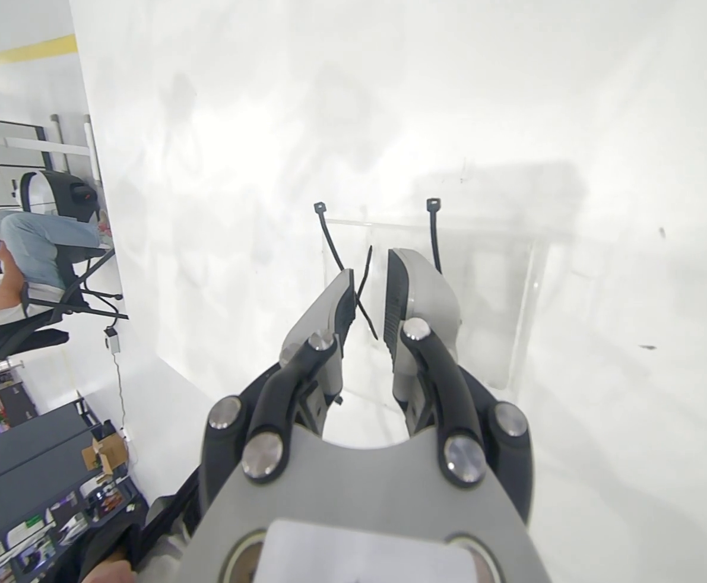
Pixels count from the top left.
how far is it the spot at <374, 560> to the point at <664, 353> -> roughly 133 mm
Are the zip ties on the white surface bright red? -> No, they are black
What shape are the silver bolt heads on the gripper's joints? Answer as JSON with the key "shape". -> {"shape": "round"}
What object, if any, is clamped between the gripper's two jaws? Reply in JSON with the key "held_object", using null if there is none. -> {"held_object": null}
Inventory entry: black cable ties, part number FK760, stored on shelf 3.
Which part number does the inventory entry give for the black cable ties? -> FK760
